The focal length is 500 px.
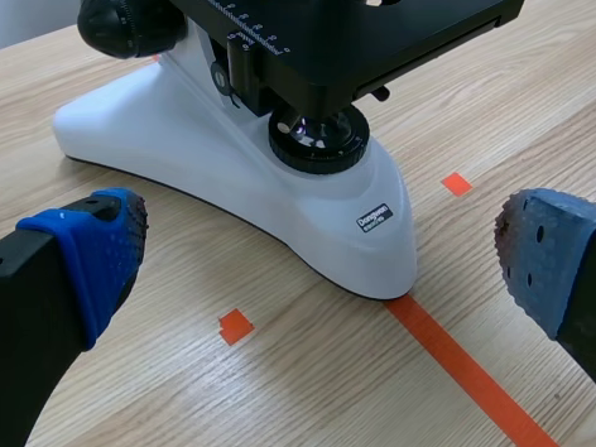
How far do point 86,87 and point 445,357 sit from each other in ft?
1.27

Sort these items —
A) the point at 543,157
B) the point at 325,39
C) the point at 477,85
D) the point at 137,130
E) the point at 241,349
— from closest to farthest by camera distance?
the point at 325,39
the point at 241,349
the point at 137,130
the point at 543,157
the point at 477,85

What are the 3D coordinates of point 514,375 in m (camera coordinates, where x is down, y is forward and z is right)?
(0.095, 0.315, 0.135)

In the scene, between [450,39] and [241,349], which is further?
[241,349]

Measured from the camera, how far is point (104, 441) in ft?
0.91

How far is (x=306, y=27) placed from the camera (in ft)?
0.69

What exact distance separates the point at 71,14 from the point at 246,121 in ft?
4.71

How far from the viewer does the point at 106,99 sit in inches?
14.91

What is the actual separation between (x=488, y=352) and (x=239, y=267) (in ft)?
0.57

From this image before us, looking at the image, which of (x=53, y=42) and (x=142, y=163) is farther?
(x=53, y=42)

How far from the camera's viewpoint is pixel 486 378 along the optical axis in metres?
0.31

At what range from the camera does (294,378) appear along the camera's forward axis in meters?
0.31

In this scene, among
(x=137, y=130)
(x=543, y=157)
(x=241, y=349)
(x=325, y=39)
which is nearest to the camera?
(x=325, y=39)

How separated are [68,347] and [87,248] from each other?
0.02 meters

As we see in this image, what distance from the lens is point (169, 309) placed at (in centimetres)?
32.8

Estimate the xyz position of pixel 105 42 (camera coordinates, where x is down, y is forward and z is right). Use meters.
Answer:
(-0.108, 0.289, -0.115)

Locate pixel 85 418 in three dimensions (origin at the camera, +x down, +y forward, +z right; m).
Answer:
(0.113, 0.284, -0.123)

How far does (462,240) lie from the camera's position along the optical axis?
1.233ft

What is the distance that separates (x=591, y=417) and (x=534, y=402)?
0.03 meters

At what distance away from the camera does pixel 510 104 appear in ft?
1.56

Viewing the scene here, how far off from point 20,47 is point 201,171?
29.5cm

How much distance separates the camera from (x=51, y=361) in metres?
0.09

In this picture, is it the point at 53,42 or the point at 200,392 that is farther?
the point at 53,42
